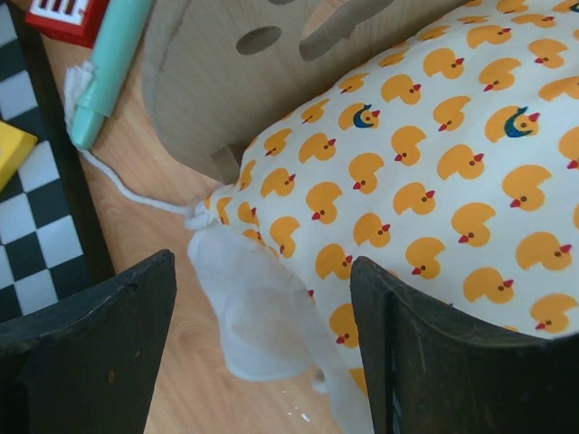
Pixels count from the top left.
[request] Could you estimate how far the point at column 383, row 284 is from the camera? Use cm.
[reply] I'd say 11 centimetres.
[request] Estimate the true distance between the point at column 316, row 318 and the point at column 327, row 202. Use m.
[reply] I'd say 0.05 metres.
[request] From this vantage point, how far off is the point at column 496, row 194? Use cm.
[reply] Approximately 14 centimetres.
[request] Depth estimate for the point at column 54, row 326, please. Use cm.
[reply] It's roughly 8 centimetres from the lens.
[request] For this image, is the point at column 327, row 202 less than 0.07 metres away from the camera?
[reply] No.
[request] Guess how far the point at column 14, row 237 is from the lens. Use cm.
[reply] I'd say 33 centimetres.
